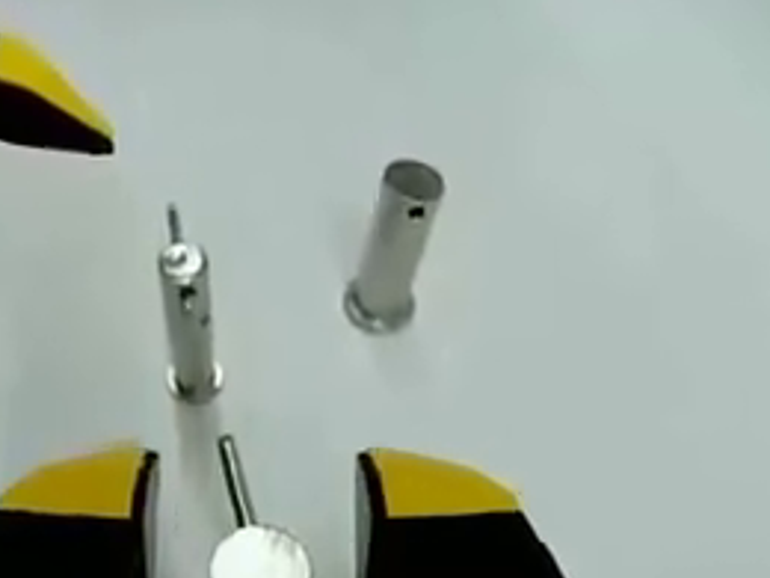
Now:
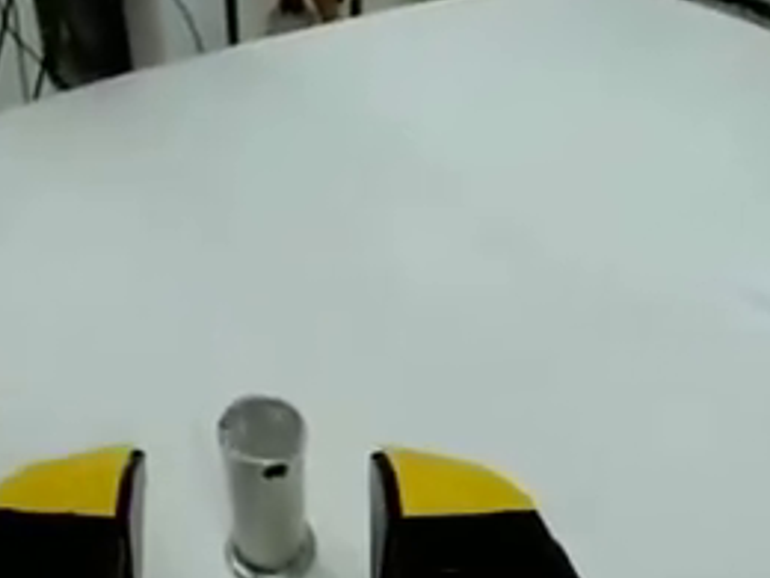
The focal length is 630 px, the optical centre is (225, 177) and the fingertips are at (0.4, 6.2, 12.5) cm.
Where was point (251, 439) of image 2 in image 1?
[404, 183]
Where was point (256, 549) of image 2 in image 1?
[372, 296]
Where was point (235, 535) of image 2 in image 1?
[358, 277]
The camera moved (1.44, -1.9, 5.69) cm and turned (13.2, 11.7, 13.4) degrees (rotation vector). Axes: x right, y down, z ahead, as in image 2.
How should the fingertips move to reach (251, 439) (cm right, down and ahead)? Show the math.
Match in image 1: (404, 183)
Lens distortion: too large to triangulate
Depth by eye ≈ 12.5 cm
Right of the camera ≈ 0.6 cm
Down from the camera ≈ 5.5 cm
Offset = (right, down, depth) − fingertips = (0.6, 5.5, 12.5) − (0.4, 6.2, 12.5) = (0.2, -0.7, 0.0) cm
Between the fingers? yes
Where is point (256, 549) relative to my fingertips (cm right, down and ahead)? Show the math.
Match in image 1: (372, 296)
Lens distortion: too large to triangulate
Depth by eye ≈ 14.3 cm
Right of the camera ≈ 0.8 cm
Down from the camera ≈ 9.7 cm
Offset = (right, down, depth) − fingertips = (0.8, 9.7, 14.3) − (0.4, 6.2, 12.5) = (0.4, 3.5, 1.8) cm
Between the fingers? no
